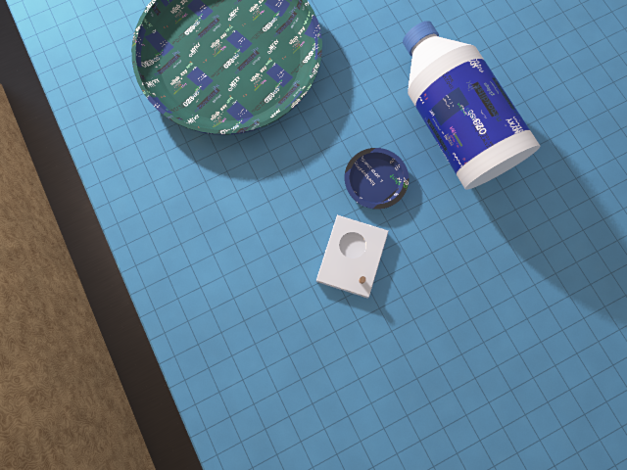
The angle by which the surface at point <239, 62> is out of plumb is 90 deg.
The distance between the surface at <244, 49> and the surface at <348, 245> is 219 mm.
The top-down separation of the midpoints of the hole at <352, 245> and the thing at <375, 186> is 66 mm.
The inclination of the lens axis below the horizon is 78 deg.
